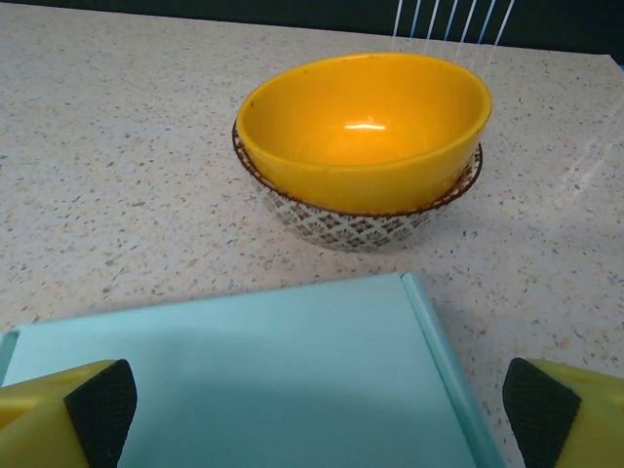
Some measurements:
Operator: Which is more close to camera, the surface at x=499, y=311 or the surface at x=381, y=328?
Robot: The closer one is the surface at x=381, y=328.
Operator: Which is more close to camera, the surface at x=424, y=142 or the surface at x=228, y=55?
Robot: The closer one is the surface at x=424, y=142.
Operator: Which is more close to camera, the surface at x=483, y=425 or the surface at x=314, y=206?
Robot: The closer one is the surface at x=483, y=425.
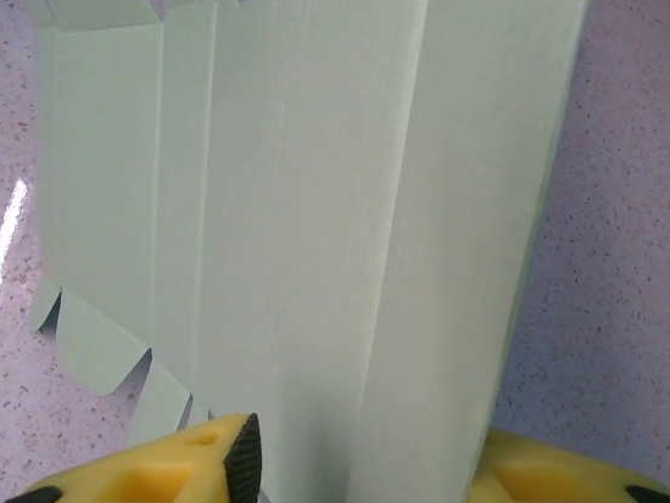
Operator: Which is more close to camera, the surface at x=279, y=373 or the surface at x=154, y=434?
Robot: The closer one is the surface at x=279, y=373.
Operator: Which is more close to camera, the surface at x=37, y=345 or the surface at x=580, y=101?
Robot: The closer one is the surface at x=37, y=345.
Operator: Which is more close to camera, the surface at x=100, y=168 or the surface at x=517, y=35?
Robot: The closer one is the surface at x=517, y=35.
